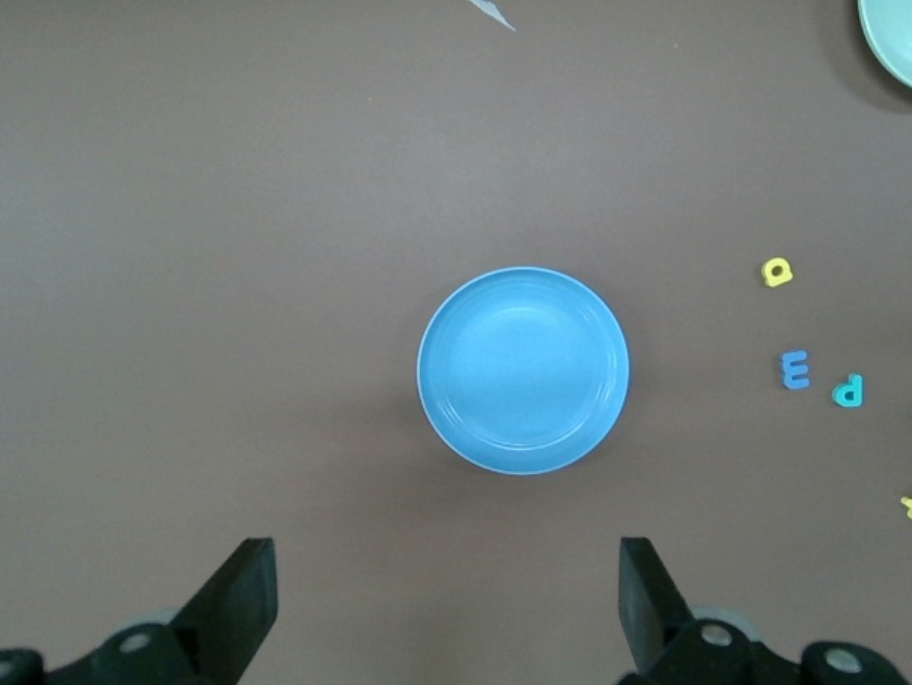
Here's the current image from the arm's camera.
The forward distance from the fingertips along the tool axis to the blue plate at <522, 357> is 40 cm.
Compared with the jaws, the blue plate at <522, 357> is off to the right.
